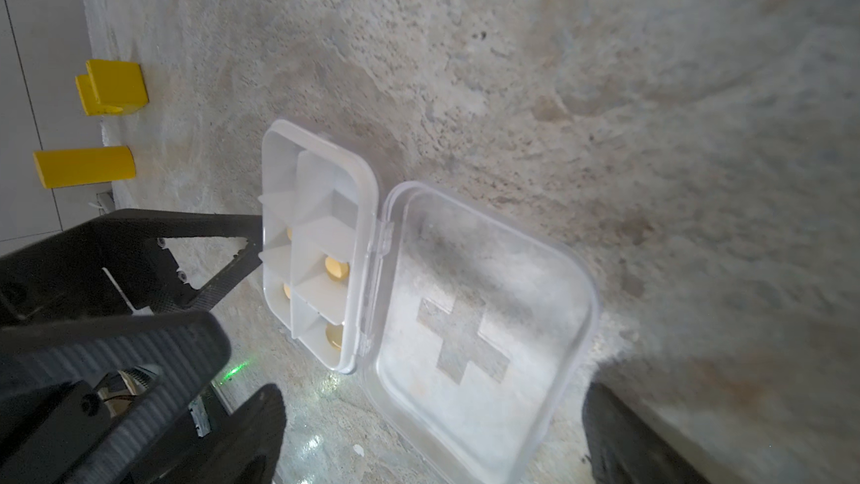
(1) Suppose the cross were placed in the yellow cylinder at <85, 166>'s spot. Would it appear smaller in the camera image than it does now?
Solution: yes
(2) If a crop box centered on the cross were slid until it was centered on the yellow cylinder at <85, 166>, would it slide left or right?
Solution: left
(3) A horizontal scan of the image sees the cross before the yellow cylinder at <85, 166>. At which edge, right or left, does the scan finish?
Solution: left
(4) Quick one, camera's view: which side of the yellow block at <113, 88> is closer to the gripper, right or left?
Solution: right
(5) Turn this photo upside down. Is the yellow block at <113, 88> then to the right or left of the gripper?
Solution: right
